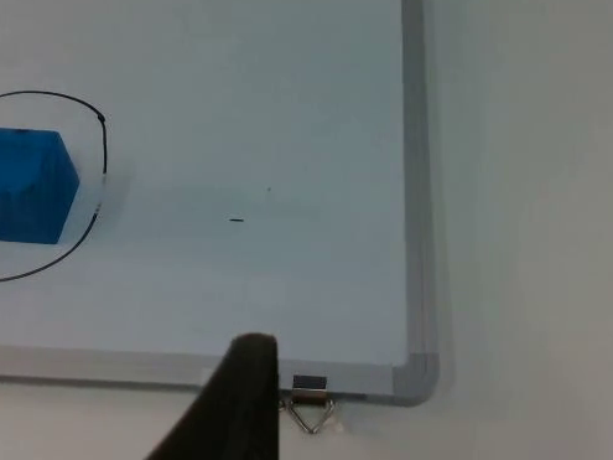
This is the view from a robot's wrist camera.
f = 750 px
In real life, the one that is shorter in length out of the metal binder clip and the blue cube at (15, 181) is the metal binder clip.
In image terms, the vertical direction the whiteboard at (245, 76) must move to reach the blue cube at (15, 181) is down.
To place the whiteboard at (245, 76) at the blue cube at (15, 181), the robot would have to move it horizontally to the left in the image.
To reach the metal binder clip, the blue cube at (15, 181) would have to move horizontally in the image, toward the right.
